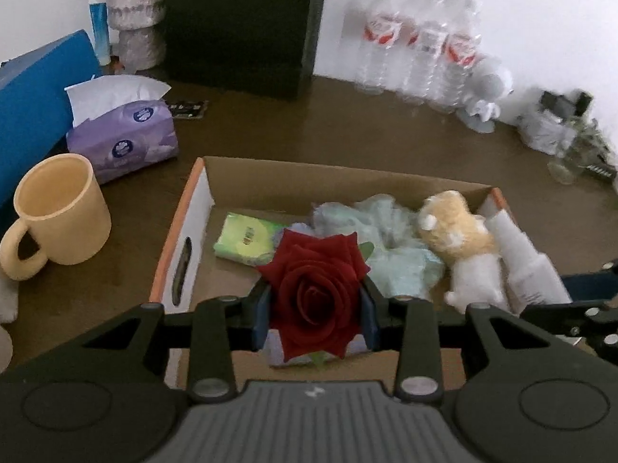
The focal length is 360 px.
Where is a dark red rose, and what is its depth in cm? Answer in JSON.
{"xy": [315, 277], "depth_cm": 13.6}
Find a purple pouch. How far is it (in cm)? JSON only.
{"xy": [135, 135], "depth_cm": 38.0}
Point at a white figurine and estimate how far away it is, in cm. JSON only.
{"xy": [490, 82], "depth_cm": 55.7}
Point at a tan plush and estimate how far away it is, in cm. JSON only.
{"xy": [455, 234], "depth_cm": 32.5}
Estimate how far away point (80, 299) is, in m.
0.29
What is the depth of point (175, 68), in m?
0.59
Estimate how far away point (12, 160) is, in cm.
28.4
